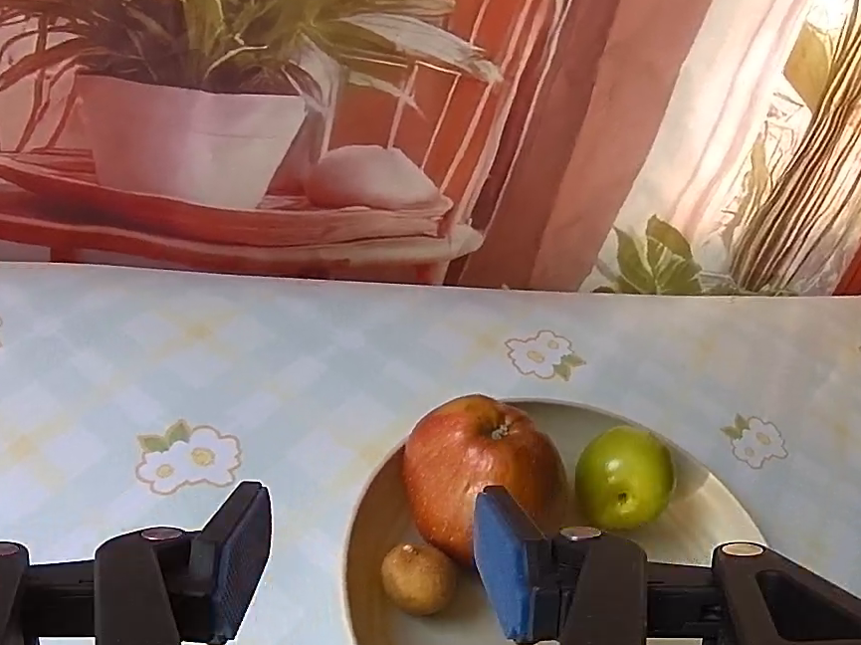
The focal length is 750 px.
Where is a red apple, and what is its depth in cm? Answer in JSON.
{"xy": [470, 443], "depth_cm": 25.1}
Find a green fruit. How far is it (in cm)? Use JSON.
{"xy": [624, 470], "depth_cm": 27.6}
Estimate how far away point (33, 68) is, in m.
0.367
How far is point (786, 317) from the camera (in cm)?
46.1
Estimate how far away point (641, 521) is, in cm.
27.7
